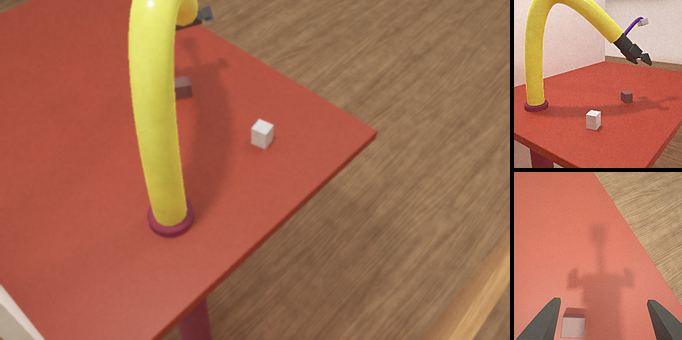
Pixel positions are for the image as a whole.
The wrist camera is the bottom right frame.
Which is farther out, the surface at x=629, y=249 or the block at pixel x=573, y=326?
The surface at x=629, y=249 is farther.
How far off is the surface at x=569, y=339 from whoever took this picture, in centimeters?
Depth: 26.1 cm.
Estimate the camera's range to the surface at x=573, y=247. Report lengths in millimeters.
Depth: 307 mm.
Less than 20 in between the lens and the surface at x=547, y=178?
yep
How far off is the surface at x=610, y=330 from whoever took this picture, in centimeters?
The surface at x=610, y=330 sits about 27.8 cm away.
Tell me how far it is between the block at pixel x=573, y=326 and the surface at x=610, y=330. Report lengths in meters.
Roughly 0.089 m in a straight line.
